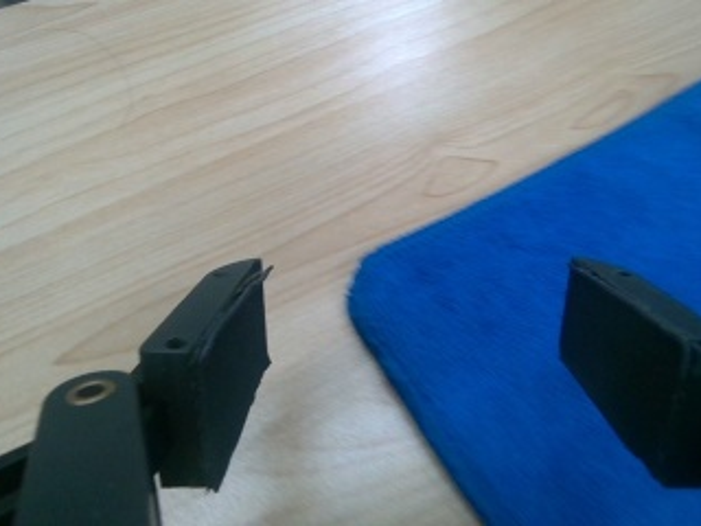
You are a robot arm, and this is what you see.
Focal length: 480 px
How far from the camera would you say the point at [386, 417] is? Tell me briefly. Depth: 131 mm.
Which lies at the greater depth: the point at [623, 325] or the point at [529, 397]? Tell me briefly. Probably the point at [529, 397].
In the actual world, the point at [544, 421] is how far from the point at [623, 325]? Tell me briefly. Close to 58 mm.
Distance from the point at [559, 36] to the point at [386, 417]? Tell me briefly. Just about 188 mm.
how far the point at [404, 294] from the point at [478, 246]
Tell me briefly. About 31 mm.
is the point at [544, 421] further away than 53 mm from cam yep
